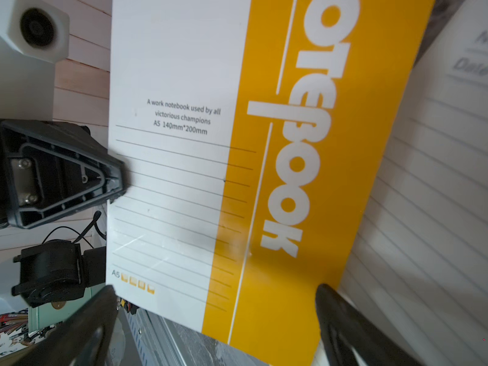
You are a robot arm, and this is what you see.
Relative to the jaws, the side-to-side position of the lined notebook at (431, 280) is 9.2 cm to the right.
